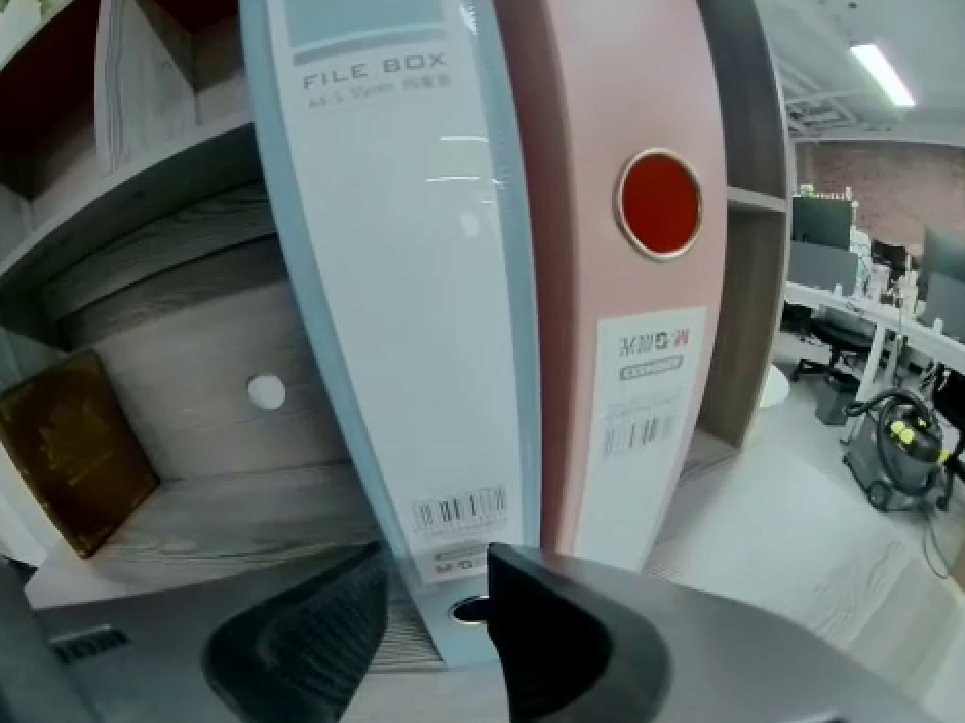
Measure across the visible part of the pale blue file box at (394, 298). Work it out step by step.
Actual span: about 5.6 cm
Edge pixels: (305, 317), (533, 271)
Span in pixels = sqrt((533 - 305)^2 + (317 - 271)^2) = 233 px
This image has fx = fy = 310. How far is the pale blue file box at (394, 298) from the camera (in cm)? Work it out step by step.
Depth = focal length * actual span / span in pixels = 310 * 5.6 / 233 = 7.5 cm
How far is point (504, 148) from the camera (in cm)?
7.1
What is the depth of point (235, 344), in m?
0.315
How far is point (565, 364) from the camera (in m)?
0.081
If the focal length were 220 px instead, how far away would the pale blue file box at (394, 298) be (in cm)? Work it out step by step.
Depth = focal length * actual span / span in pixels = 220 * 5.6 / 233 = 5.3 cm
